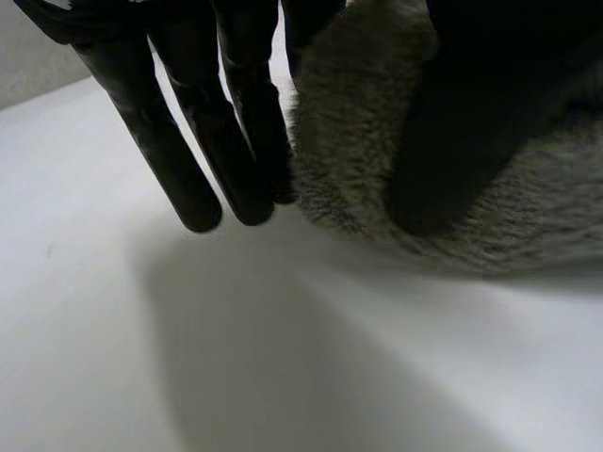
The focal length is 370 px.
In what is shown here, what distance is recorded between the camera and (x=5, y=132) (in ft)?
1.541

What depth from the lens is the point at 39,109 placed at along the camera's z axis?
1.682 feet

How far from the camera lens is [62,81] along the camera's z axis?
57.4cm
